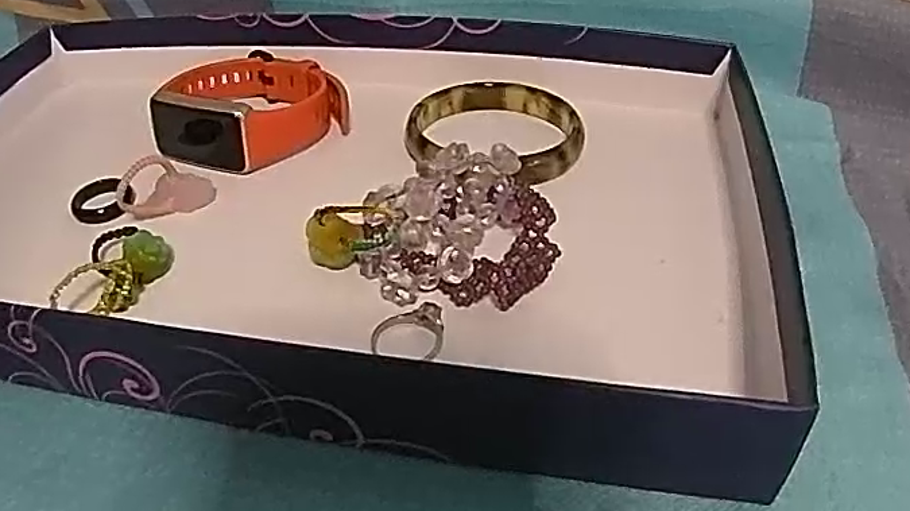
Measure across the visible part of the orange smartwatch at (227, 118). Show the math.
Real size ≈ 7.1 cm
Edge pixels: (154, 133), (347, 94)
Apparent size = sqrt((347 - 154)^2 + (133 - 94)^2) = 197 px
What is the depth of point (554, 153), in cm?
25.6
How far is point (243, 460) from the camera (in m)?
0.19
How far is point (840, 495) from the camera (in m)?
0.16
